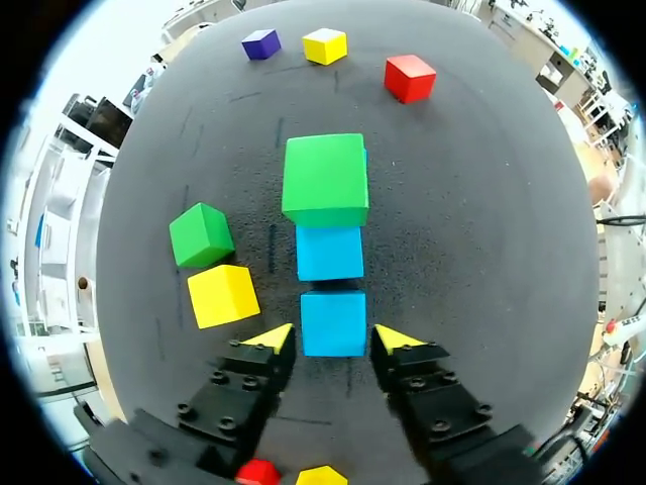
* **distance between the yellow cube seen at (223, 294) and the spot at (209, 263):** 4 cm
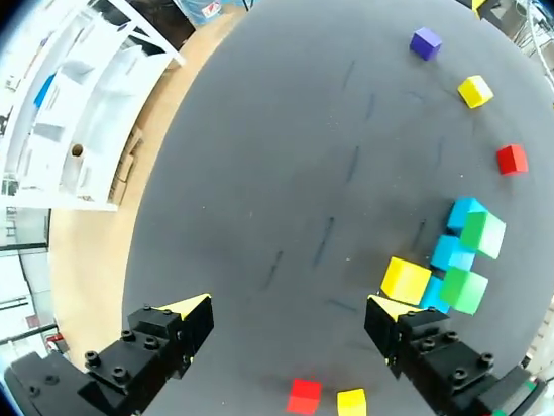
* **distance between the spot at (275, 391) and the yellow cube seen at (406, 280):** 19 cm
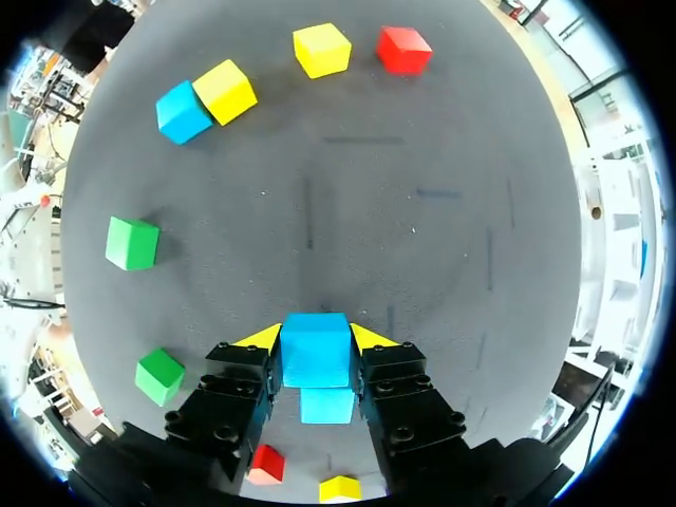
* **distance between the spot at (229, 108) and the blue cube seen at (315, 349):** 15 cm
